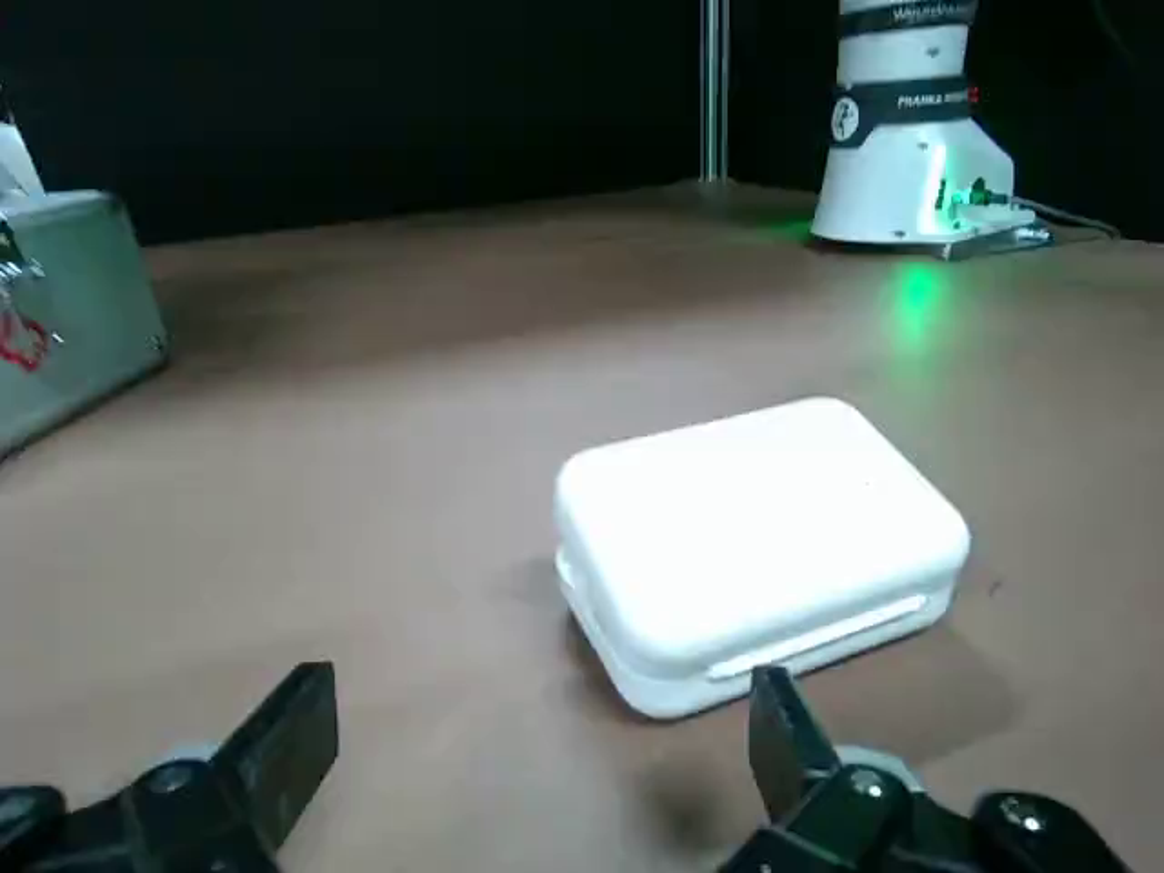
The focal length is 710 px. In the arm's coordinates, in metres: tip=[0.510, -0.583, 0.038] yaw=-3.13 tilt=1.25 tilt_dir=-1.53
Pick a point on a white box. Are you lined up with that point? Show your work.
White box: at (737, 544)
Going straight down, the gripper lands at: (565, 793)
Gap right in the picture ≈ 0.048 m
Gap up in the picture ≈ 0.039 m
Picture right, in the arm's axes = (cos(yaw), sin(yaw)) = (cos(-3.13), sin(-3.13)) = (-1.000, -0.012)
Picture up, in the arm's axes = (-sin(yaw), cos(yaw)) = (0.012, -1.000)
Move = gap right × picture right + gap up × picture up = 0.048 × (-1.000, -0.012) + 0.039 × (0.012, -1.000) = (-0.048, -0.040) m
Target = tip + move = (0.510, -0.583) + (-0.048, -0.040) = (0.462, -0.623) m
Distance to move = √((-0.048)² + (-0.040)²) = 0.062 m
Lined up (within 0.02 m)? 0.062 ≥ 0.02, so no
